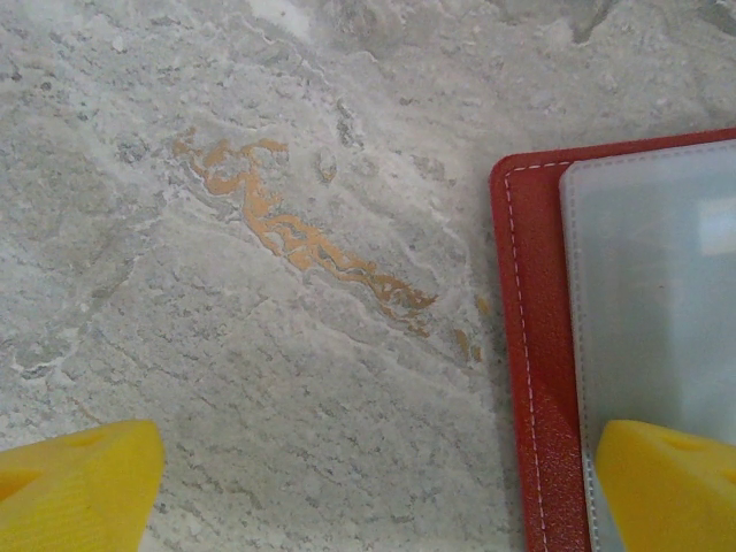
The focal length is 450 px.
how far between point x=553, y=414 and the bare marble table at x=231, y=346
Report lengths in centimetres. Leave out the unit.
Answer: 7.4
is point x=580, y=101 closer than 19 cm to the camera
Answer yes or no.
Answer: yes
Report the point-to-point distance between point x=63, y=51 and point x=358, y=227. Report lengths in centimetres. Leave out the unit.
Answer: 8.5
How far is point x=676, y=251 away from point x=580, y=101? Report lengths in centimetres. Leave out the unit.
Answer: 3.8
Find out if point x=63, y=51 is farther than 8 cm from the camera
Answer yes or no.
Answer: yes
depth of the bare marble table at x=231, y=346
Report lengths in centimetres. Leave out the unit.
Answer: 10.7
